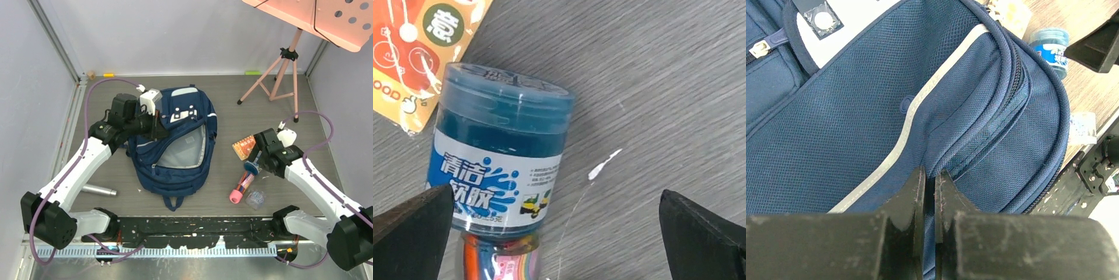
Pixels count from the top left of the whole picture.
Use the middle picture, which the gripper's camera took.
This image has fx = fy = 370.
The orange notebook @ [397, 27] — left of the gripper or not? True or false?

true

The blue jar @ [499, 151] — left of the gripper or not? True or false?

true

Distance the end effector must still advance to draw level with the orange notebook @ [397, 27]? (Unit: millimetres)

roughly 98mm

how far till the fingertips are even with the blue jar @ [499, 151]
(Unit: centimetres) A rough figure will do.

roughly 2cm

